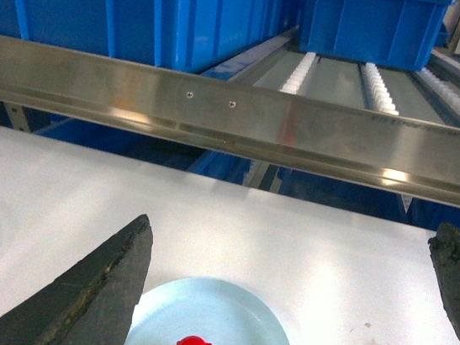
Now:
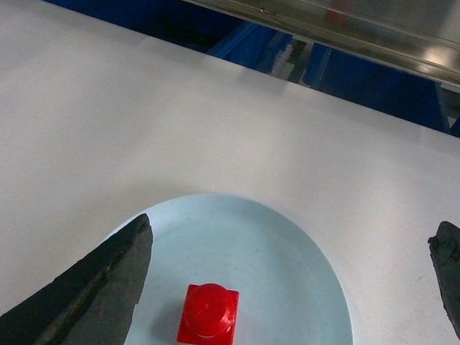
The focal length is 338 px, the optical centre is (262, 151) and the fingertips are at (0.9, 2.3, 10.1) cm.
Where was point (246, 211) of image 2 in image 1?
[218, 289]
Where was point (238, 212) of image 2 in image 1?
[212, 290]
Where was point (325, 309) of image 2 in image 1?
out of view
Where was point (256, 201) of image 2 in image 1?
[225, 280]
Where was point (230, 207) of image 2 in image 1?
[206, 287]
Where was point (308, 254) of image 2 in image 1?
[264, 316]
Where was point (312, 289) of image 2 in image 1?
[269, 343]
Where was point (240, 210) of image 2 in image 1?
[213, 289]
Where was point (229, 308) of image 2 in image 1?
out of view
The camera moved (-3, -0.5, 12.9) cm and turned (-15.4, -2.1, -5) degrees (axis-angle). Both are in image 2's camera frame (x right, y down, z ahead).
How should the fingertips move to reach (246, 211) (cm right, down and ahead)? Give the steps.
In image 1: (218, 289)
Lens distortion: small
Corrected for the turn = (218, 289) rotated by (15.4, 2.1, 5) degrees = (226, 188)
Disparity in y = 188 - 211 = -23 px
Pixels from centre = 188 - 151 = 37 px
Depth = (focal length * move down - pixels from centre * move ahead) / disparity = (338 * (-0.5) - 37 * 12.9) / (-23) = (-169 - 477.3) / (-23) = -646.3 / (-23) = 28.1 cm
Right of the camera = (x - centre x) * depth / focal length = (246 - 262) * 28.1 / 338 = -1.3 cm
Down from the camera = (y - centre y) * depth / focal length = (211 - 151) * 28.1 / 338 = 5.0 cm
Offset = (right, down, depth) - fingertips = (-1.3, 5.0, 28.1) - (0.9, 2.3, 10.1) = (-2.2, 2.7, 18.0) cm
If I closed now, would that point be between the fingertips? no
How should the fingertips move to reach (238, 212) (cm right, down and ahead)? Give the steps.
In image 1: (212, 290)
Lens distortion: small
Corrected for the turn = (212, 290) rotated by (15.4, 2.1, 5) degrees = (220, 188)
Disparity in y = 188 - 212 = -24 px
Pixels from centre = 188 - 151 = 37 px
Depth = (focal length * move down - pixels from centre * move ahead) / disparity = (338 * (-0.5) - 37 * 12.9) / (-24) = (-169 - 477.3) / (-24) = -646.3 / (-24) = 26.9 cm
Right of the camera = (x - centre x) * depth / focal length = (238 - 262) * 26.9 / 338 = -1.9 cm
Down from the camera = (y - centre y) * depth / focal length = (212 - 151) * 26.9 / 338 = 4.9 cm
Offset = (right, down, depth) - fingertips = (-1.9, 4.9, 26.9) - (0.9, 2.3, 10.1) = (-2.8, 2.6, 16.8) cm
If I closed now, would that point be between the fingertips? no
